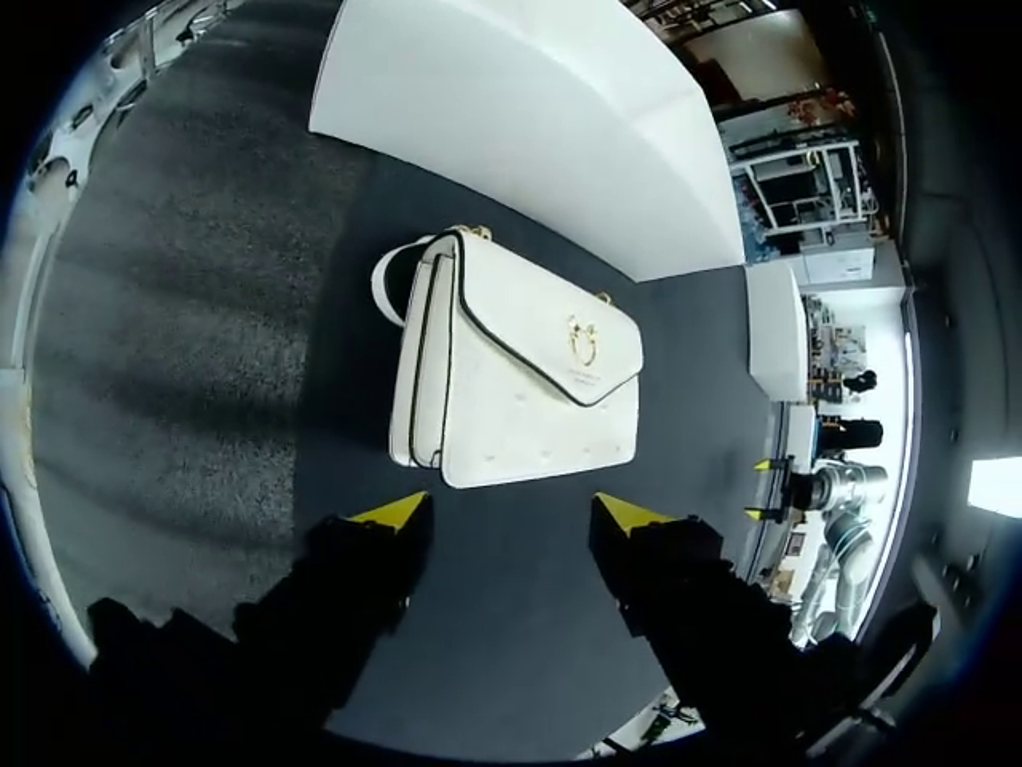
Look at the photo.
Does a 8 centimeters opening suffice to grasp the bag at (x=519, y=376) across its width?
No.
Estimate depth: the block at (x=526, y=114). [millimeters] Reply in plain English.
From where the picture was taken, the block at (x=526, y=114) is about 159 millimeters away.
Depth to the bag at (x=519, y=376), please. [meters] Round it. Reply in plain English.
Measured from the camera, the bag at (x=519, y=376) is 0.19 meters away.
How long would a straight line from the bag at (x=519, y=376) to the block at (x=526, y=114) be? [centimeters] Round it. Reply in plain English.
The Euclidean distance from the bag at (x=519, y=376) to the block at (x=526, y=114) measures 16 centimeters.
